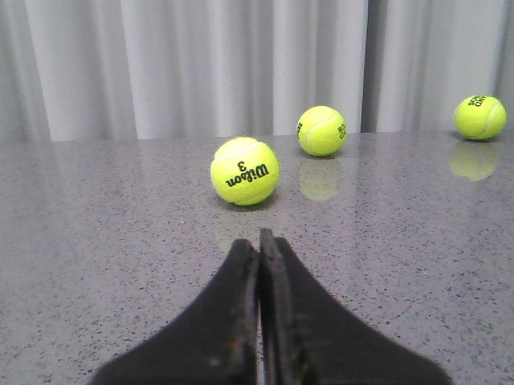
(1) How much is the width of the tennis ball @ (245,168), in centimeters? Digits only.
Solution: 6.6
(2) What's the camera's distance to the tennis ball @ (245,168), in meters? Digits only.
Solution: 0.365
